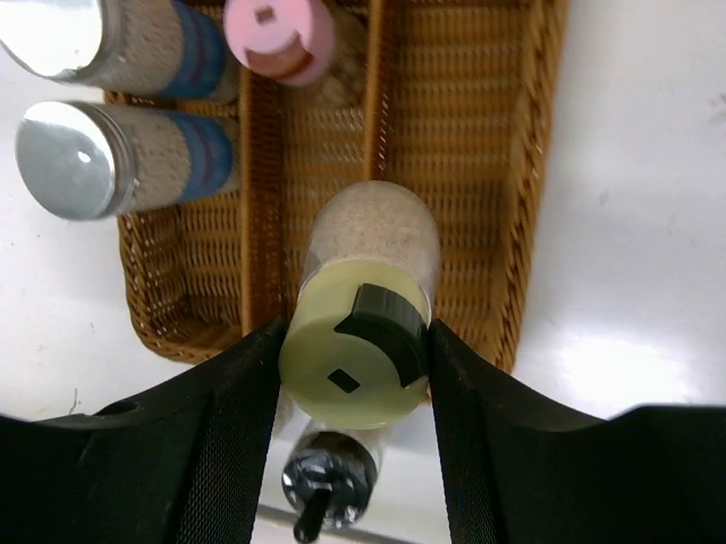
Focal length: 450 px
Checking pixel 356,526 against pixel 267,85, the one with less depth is pixel 267,85.
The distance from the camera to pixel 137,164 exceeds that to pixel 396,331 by 0.10 metres.
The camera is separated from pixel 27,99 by 0.39 metres.
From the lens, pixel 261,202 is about 0.32 metres away.
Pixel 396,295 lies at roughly 0.14 metres from the camera.
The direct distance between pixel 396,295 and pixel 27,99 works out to 0.43 metres.
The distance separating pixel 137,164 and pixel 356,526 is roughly 0.39 metres.
